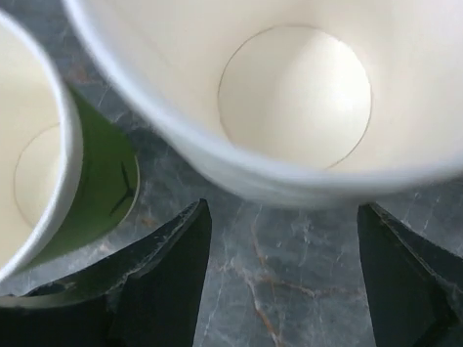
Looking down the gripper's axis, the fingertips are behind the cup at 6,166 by 4.7 cm.
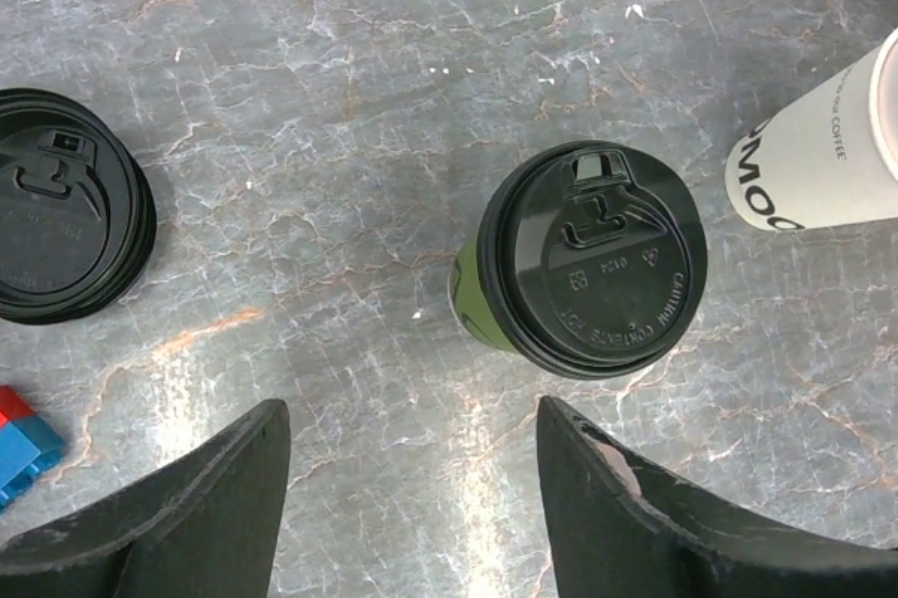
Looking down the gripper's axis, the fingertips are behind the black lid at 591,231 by 9.5 cm.
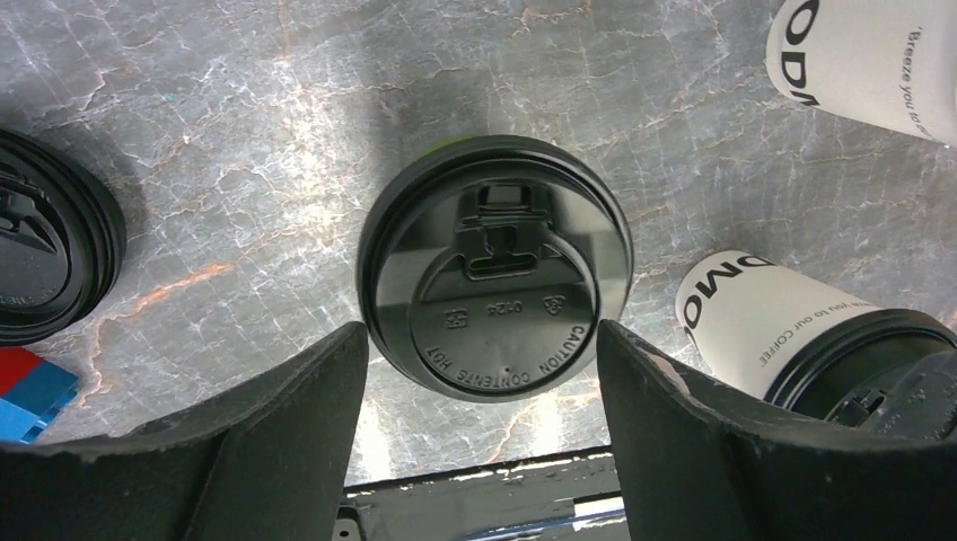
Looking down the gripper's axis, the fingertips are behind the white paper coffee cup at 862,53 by 10.3 cm.
